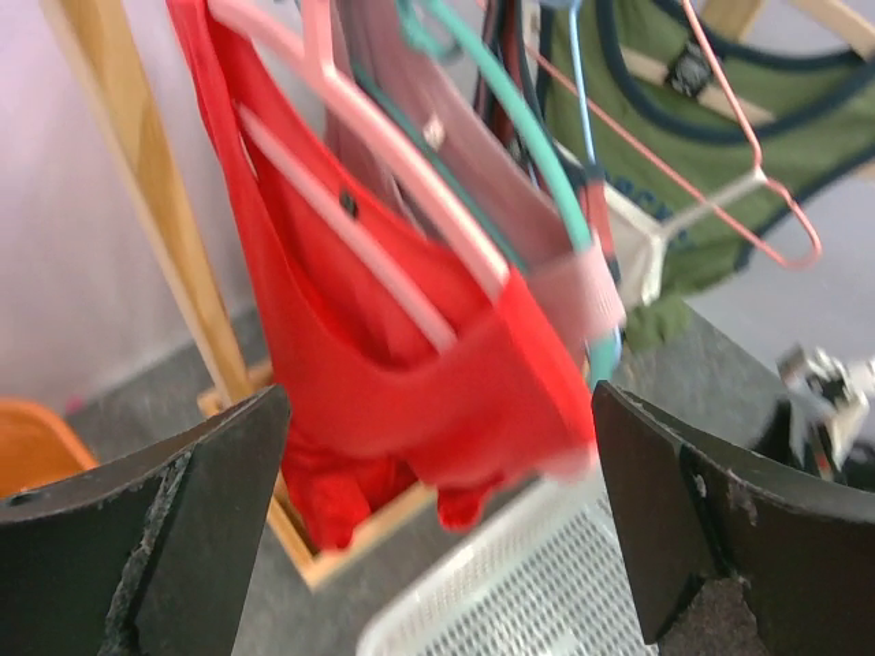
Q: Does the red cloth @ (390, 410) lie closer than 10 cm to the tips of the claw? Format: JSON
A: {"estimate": false}
